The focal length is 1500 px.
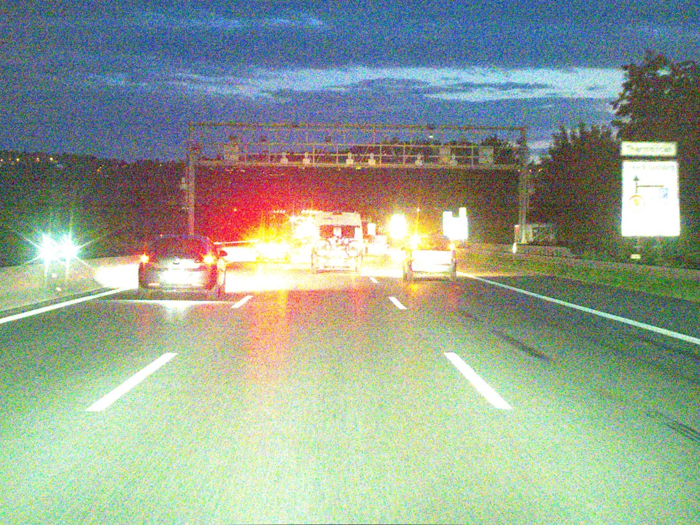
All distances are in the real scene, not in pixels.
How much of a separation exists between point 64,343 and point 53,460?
10203 millimetres

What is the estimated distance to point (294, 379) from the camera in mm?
15379

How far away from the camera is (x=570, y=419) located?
1237 cm

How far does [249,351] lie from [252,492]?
33.3 ft

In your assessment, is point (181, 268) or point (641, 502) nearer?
point (641, 502)

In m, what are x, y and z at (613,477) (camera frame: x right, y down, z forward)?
(1.65, 1.34, 9.42)

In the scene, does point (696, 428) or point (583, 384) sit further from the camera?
point (583, 384)

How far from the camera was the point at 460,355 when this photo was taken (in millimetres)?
18339

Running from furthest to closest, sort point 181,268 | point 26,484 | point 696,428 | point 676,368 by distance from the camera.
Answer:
point 181,268, point 676,368, point 696,428, point 26,484

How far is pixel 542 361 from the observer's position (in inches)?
703

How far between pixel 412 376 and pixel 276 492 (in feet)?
23.4

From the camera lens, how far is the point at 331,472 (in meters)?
9.54

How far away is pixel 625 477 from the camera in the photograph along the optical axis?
951cm

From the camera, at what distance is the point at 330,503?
27.5 ft

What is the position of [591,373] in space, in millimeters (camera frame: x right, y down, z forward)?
(2651, 1208, 16468)

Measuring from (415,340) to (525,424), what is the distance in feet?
29.6

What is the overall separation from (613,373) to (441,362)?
6.99 ft

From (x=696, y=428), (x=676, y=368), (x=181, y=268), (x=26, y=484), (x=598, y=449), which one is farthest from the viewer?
(x=181, y=268)

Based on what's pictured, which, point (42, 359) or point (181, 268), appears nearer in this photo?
point (42, 359)

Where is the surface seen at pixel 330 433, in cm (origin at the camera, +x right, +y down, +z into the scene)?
(-15, 129, 1139)

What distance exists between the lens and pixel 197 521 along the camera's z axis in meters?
7.90

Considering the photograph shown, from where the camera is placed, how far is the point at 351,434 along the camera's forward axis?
1116 cm

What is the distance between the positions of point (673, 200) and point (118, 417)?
143ft
